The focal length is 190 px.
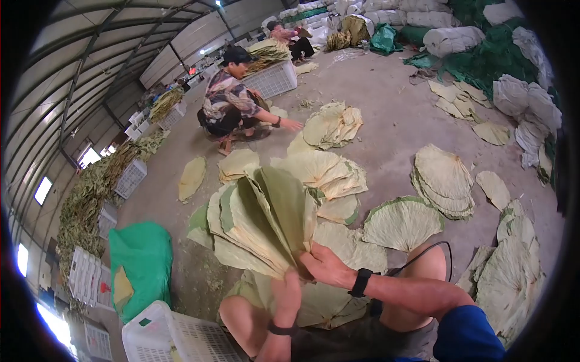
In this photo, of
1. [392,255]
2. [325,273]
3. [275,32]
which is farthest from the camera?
[275,32]

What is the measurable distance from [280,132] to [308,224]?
1.242 metres

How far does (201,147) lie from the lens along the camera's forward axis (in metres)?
2.038

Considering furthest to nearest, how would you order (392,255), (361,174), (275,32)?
1. (275,32)
2. (361,174)
3. (392,255)

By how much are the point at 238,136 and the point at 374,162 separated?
3.919 feet

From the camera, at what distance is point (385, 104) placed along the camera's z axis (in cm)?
119.3

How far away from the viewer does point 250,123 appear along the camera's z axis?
147.7 cm

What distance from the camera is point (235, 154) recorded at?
1.578 m

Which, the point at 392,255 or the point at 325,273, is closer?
the point at 325,273

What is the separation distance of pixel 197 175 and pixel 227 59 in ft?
3.650

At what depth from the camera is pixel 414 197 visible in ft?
2.400

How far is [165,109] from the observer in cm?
332.3

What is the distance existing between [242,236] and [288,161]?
2.921 feet

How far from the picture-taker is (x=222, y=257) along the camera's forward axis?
0.244 m

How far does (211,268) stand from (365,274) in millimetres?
1046

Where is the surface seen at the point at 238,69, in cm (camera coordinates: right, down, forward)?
(-34.2, -72.6, 114.1)

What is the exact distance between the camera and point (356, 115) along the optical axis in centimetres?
126.0

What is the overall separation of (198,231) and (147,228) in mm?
1394

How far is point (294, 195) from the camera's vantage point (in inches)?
12.02

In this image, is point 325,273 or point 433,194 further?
point 433,194

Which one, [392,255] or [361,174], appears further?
[361,174]

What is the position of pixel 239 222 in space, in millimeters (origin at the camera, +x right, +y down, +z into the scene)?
(-82, 87, 305)

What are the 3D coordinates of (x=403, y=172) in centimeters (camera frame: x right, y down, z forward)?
(62.9, 0.5, 85.6)
